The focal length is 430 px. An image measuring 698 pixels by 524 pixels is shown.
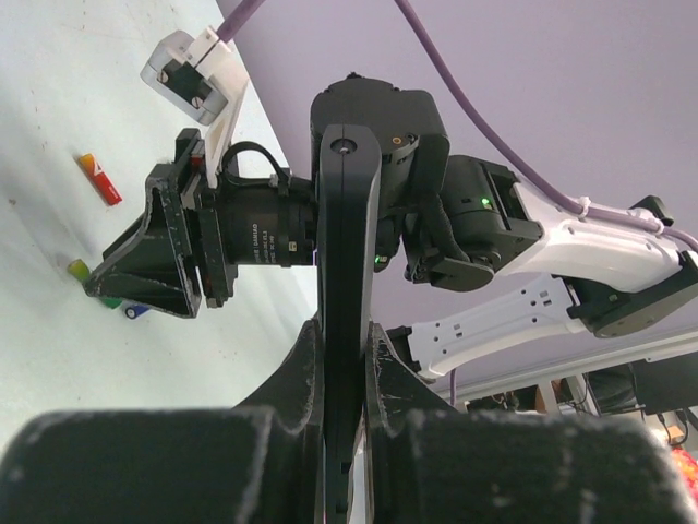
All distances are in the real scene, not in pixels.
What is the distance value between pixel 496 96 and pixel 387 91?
0.582m

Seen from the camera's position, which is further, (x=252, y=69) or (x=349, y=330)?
(x=252, y=69)

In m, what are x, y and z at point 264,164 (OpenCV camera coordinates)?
(-0.137, -0.157, 0.661)

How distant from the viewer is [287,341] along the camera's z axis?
55.2cm

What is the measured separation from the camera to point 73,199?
31.8 cm

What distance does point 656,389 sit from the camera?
2.927 ft

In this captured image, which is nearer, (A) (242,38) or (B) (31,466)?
(B) (31,466)

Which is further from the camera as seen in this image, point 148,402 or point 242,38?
point 242,38

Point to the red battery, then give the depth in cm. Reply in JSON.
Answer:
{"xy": [98, 178], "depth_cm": 33.8}

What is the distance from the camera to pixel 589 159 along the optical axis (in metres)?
0.713

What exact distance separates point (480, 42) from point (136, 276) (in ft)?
2.169

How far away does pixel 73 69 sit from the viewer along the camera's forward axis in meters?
0.358

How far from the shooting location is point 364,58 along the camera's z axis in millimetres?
743

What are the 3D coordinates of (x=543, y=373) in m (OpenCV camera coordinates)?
(0.379, 0.215, 0.841)

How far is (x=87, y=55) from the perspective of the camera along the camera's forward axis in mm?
381

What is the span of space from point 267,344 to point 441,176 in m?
0.344

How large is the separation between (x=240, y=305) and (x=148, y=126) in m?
0.209

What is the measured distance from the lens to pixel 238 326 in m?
0.461
